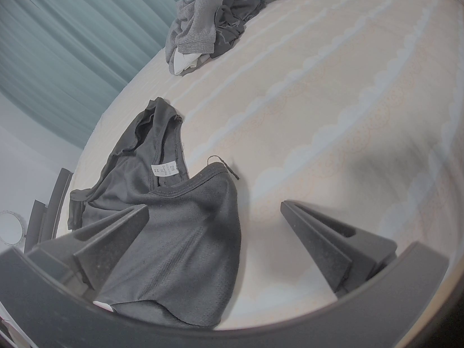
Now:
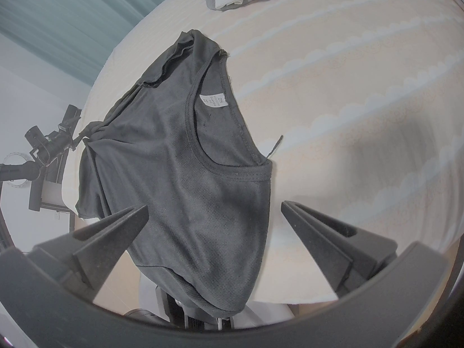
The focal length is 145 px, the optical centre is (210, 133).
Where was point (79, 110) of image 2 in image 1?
[71, 174]
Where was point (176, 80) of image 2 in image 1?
[142, 149]
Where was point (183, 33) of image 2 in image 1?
[150, 101]
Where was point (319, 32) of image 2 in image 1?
[260, 78]
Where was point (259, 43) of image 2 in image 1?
[207, 103]
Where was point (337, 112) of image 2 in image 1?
[280, 161]
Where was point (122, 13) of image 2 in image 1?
[109, 79]
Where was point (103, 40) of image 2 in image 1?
[93, 105]
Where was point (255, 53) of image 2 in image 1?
[203, 115]
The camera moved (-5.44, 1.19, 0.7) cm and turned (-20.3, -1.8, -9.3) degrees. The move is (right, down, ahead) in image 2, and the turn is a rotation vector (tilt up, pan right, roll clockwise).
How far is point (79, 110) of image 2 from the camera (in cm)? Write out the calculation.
Match in image 1: (71, 174)
Lens distortion: too large to triangulate
Estimated depth ≈ 183.3 cm
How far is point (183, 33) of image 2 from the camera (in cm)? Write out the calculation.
Match in image 1: (150, 101)
Lens distortion: too large to triangulate
Estimated depth ≈ 29.2 cm
